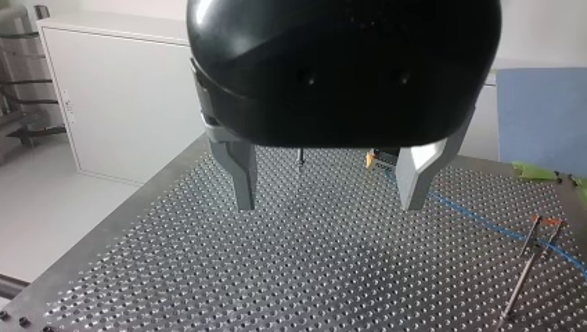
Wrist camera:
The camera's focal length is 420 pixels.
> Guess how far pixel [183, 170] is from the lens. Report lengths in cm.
84 cm
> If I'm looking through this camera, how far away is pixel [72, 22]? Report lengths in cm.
167 cm
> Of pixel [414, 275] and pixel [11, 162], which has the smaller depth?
pixel [414, 275]
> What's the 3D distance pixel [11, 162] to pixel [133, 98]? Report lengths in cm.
89 cm
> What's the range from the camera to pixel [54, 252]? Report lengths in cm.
161 cm
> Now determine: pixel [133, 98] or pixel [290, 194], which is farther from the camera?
pixel [133, 98]
